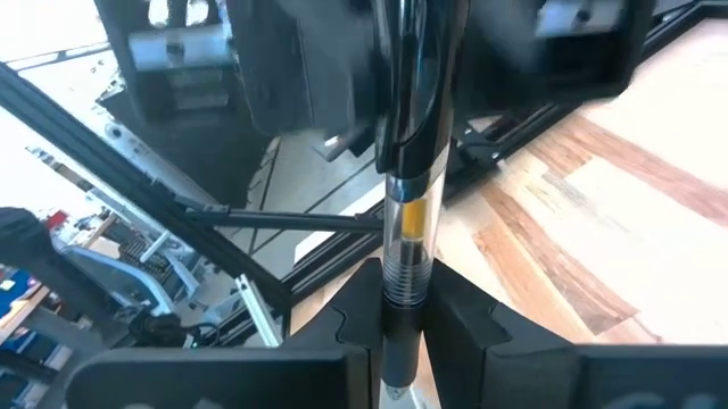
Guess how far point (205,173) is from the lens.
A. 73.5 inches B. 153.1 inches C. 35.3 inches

B.

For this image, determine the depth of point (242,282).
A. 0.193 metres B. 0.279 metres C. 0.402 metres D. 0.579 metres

D.

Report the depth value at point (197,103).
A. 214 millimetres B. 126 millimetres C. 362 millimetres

B.

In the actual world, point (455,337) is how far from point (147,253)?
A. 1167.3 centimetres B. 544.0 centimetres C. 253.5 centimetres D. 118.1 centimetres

C.

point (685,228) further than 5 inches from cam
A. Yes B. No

A.

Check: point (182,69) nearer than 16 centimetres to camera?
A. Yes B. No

A.

